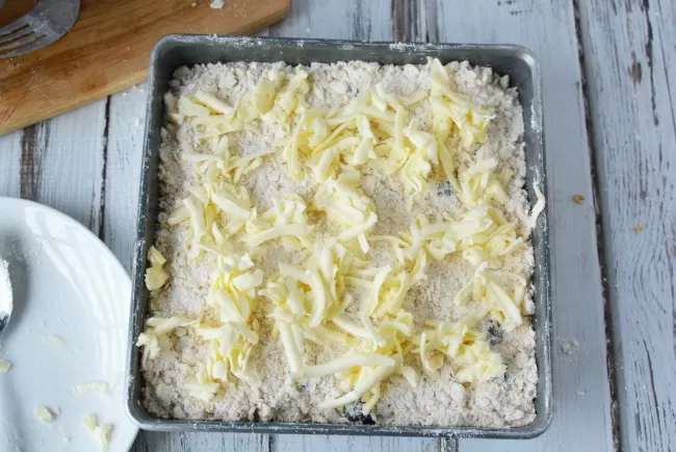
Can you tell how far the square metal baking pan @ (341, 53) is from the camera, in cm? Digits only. 65.2
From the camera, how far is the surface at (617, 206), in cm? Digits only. 69.9
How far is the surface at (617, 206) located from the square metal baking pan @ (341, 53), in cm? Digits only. 18.7
